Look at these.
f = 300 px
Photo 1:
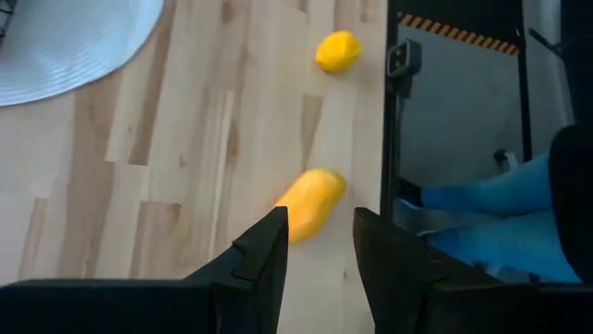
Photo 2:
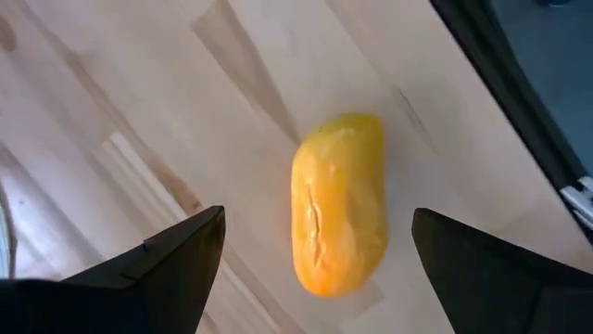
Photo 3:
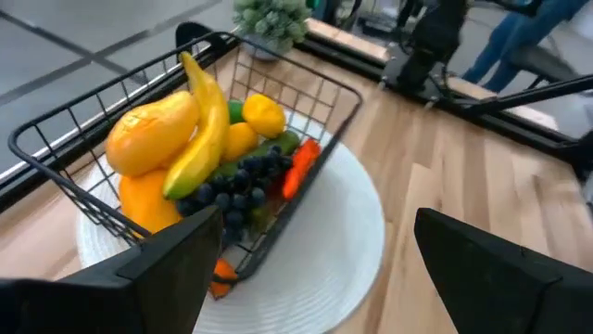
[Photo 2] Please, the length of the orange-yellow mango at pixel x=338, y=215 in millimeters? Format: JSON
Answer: {"result_mm": 107}
